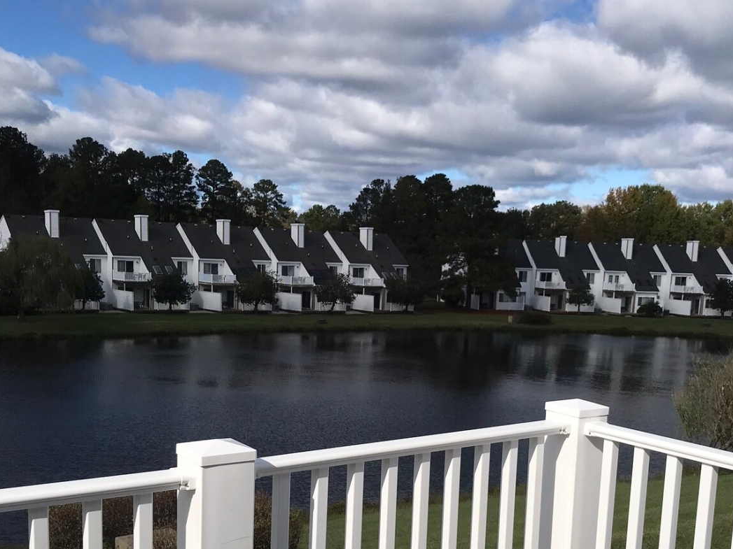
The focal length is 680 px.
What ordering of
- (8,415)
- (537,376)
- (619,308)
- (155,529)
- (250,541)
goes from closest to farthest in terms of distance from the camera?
(250,541)
(155,529)
(8,415)
(537,376)
(619,308)

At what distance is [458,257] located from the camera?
62.8 meters

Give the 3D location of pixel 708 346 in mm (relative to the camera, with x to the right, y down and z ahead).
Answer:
(24010, 5070, 47422)

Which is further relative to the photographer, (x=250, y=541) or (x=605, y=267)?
(x=605, y=267)

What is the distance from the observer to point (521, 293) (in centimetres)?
6741

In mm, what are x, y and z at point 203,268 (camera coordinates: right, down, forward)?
(-13361, -513, 55697)

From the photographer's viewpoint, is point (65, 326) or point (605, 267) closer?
point (65, 326)

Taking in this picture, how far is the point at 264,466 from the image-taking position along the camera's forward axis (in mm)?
2654

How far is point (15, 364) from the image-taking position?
29872 mm

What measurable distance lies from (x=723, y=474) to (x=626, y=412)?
36.1 ft

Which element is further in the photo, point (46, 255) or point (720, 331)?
point (720, 331)

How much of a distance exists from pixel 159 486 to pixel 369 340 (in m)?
41.5

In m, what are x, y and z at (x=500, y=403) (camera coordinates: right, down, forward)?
(5.19, 5.03, 26.28)

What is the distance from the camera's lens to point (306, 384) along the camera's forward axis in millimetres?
28260

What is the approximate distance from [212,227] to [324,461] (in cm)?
5930

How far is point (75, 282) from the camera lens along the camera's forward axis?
40.5 meters

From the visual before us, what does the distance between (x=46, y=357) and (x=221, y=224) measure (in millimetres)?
27996

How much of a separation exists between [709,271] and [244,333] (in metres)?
53.8

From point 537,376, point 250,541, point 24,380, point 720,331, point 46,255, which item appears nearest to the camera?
point 250,541

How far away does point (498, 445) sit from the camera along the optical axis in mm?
20134

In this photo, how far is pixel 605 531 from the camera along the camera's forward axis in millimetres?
3513

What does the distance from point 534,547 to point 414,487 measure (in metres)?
0.85

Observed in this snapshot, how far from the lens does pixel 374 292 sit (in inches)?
2409
